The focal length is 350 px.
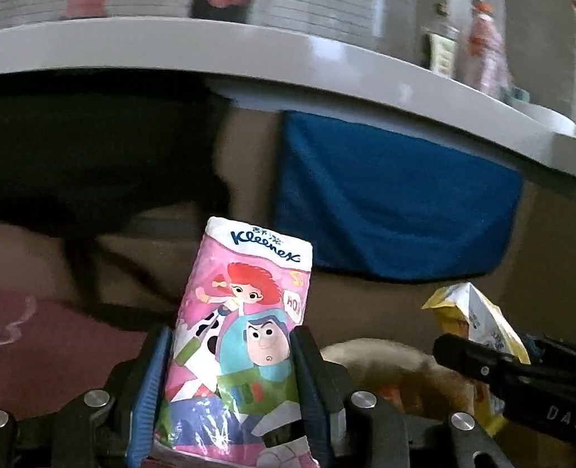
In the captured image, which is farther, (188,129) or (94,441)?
(188,129)

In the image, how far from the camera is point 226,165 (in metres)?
0.341

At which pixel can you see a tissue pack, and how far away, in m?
[245,346], 0.108 m

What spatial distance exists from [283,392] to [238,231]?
7.5 cm

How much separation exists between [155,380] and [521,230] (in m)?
0.546

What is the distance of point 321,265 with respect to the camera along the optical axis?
0.391m

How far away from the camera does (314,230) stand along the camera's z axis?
37.3 cm

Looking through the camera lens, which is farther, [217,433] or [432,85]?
[432,85]

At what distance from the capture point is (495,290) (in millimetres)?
478

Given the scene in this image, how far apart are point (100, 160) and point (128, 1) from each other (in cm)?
70.6

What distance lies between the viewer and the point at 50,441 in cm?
5.4

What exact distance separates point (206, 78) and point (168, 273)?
217 mm

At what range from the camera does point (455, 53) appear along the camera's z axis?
0.619 m

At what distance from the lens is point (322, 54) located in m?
0.296

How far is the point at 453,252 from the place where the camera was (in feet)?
1.371

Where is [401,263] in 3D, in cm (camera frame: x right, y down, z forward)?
(14.0, 3.5, 40.8)

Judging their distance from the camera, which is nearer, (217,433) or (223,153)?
(217,433)

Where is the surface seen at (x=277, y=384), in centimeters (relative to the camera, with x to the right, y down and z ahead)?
(-0.2, 4.7, 10.1)
